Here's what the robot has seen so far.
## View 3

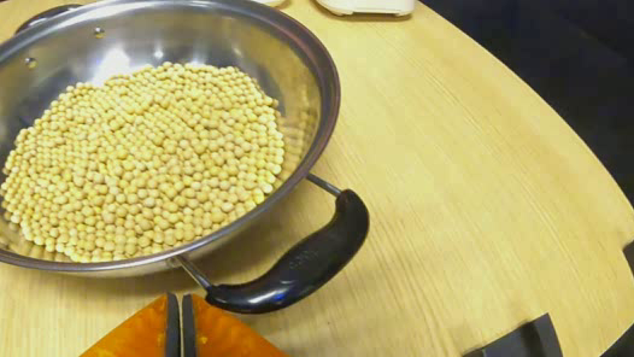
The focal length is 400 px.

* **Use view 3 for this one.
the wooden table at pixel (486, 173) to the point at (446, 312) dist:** 11.8 centimetres
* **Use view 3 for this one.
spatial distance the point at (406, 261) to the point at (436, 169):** 8.2 centimetres
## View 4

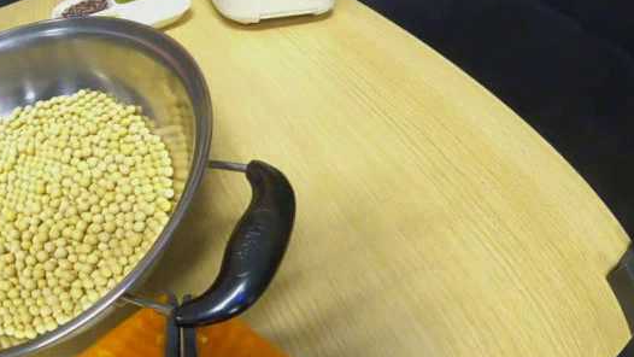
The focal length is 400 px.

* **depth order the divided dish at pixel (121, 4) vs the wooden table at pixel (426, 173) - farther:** the divided dish
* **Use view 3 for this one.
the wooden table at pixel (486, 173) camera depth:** 26.1 centimetres
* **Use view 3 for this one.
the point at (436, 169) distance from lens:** 26.0 centimetres
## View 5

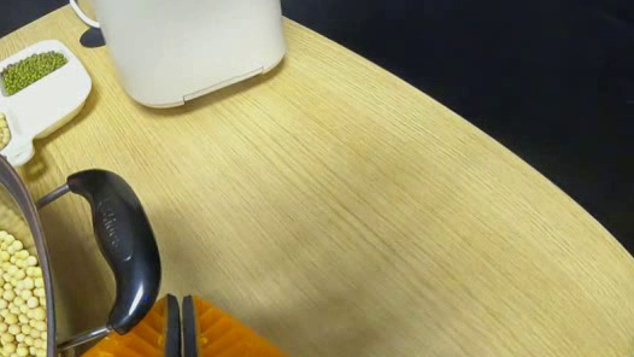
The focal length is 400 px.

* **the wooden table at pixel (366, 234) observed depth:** 19.1 centimetres
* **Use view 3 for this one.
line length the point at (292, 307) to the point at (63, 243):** 12.5 centimetres
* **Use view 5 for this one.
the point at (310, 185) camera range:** 20.7 centimetres
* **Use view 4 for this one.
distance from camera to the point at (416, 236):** 20.8 centimetres
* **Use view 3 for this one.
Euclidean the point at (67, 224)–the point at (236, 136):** 11.6 centimetres
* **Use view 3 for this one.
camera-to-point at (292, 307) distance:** 18.4 centimetres
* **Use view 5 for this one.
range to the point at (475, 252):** 18.5 centimetres
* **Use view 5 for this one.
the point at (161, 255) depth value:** 17.8 centimetres
